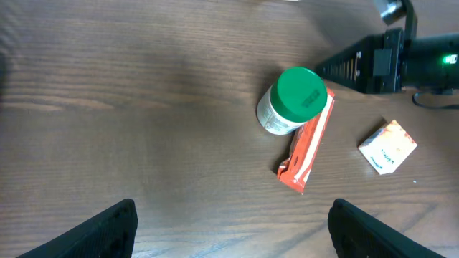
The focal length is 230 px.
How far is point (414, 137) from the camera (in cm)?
39.9
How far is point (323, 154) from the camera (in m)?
0.351
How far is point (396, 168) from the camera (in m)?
0.372
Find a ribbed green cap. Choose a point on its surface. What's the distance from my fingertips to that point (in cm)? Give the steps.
Where the fingertips would meet: pixel (229, 211), depth ≈ 9.5 cm
Ribbed green cap: pixel (298, 90), depth ≈ 27.5 cm
Forward = object depth - fingertip depth = 27.5 - 9.5 = 18.0 cm
Right of the fingertips ≈ 8.0 cm
Down from the fingertips ≈ -7.9 cm
Total distance = √(forward² + right² + down²) = √(18.0² + 8.0² + (-7.9)²) = 21.2 cm
